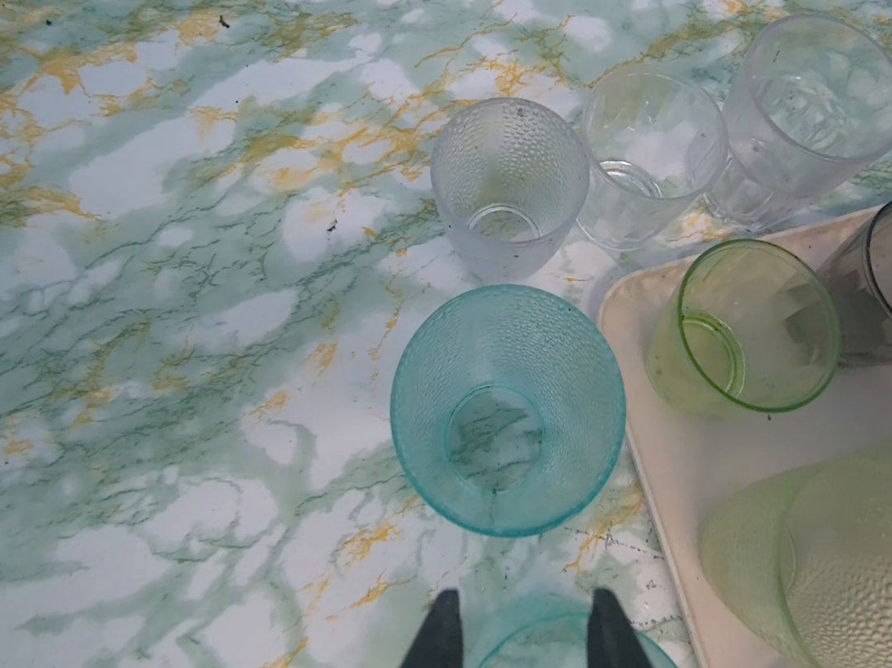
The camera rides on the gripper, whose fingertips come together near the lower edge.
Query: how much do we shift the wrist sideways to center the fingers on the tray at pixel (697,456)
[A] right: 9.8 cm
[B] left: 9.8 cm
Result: A
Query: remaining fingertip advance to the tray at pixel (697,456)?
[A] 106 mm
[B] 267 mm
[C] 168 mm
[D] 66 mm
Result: C
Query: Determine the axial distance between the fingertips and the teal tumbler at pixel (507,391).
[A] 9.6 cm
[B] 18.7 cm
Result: B
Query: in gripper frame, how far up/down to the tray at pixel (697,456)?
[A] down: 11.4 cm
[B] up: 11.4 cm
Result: A
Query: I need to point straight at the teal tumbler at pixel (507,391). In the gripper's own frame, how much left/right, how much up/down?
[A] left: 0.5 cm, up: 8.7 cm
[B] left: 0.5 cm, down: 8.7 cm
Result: B
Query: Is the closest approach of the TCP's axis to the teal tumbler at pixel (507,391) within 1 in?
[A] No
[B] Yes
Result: A
